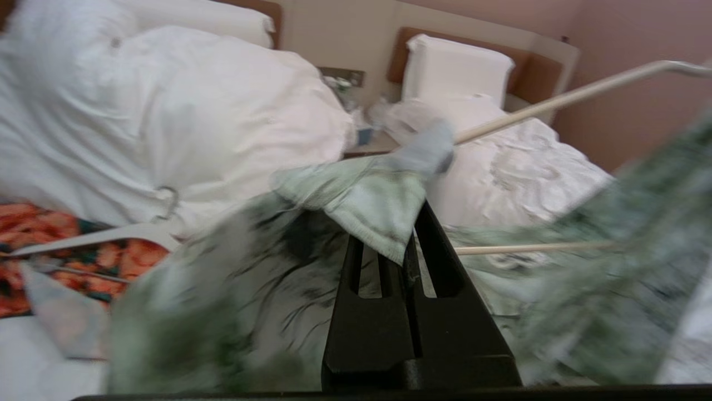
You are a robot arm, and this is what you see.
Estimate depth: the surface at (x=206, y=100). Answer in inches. 33.8 in or so.
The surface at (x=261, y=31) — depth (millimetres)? 1497 mm or so.
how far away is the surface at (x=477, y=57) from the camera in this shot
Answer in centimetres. 203.7 cm, roughly.
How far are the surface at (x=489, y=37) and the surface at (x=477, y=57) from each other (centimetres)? I get 26.7 cm.
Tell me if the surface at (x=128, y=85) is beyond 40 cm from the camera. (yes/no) Yes
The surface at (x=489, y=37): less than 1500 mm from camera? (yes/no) No
